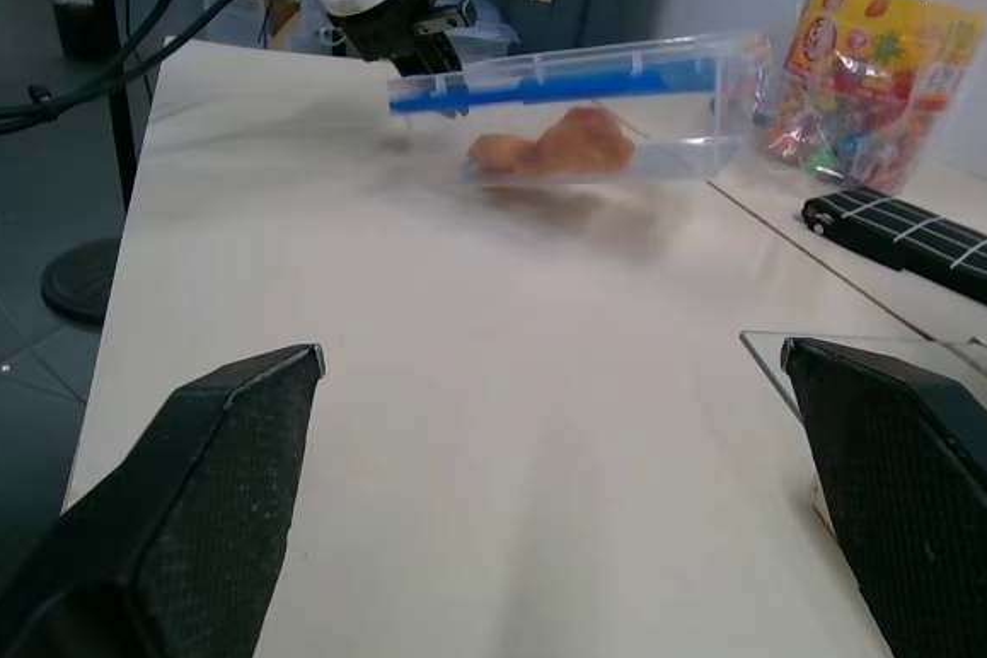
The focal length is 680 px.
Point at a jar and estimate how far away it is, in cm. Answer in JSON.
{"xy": [885, 31], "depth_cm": 51.4}
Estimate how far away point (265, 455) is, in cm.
7.9
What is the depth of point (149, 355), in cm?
23.7
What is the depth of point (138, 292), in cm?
26.7
